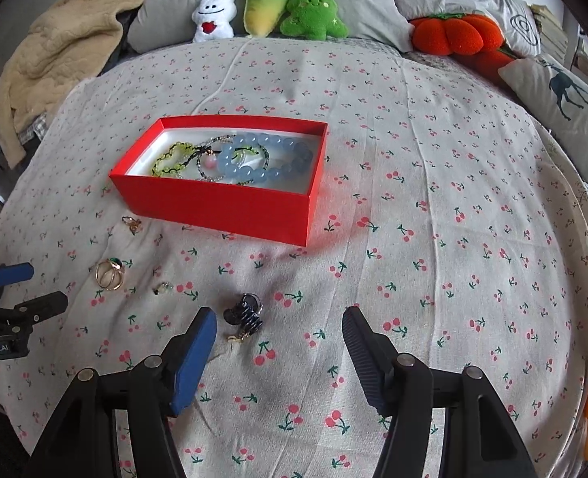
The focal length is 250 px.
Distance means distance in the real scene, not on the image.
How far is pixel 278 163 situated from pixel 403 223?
12.0 cm

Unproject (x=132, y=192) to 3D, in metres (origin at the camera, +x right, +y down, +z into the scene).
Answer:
(-0.143, -0.043, 0.186)

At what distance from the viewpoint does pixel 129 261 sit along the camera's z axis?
0.190 metres

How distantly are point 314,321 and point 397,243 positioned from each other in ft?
0.310

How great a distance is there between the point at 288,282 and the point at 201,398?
10.2 cm

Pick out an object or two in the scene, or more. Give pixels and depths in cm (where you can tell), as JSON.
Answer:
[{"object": "orange pumpkin cushion", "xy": [454, 35]}, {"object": "green bead bracelet", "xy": [171, 159]}, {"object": "red box", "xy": [216, 207], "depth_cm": 17.9}, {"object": "blue bead bracelet", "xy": [271, 156]}, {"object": "tan blanket", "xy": [58, 59]}, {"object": "bed", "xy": [429, 145], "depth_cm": 27.2}]

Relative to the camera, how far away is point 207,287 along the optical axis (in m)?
0.179

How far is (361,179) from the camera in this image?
0.779 ft

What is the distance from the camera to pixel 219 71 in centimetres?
35.6

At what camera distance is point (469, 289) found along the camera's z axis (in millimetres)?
171

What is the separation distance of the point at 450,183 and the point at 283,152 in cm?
18.6

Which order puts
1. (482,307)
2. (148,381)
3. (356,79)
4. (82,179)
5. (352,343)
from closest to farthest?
(148,381)
(352,343)
(482,307)
(82,179)
(356,79)

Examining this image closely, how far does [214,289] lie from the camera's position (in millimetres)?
178

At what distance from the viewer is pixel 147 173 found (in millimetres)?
201

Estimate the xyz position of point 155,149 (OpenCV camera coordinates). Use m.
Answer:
(-0.142, -0.095, 0.218)

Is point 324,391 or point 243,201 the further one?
point 243,201

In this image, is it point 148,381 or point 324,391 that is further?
point 324,391

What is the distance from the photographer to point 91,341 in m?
0.143
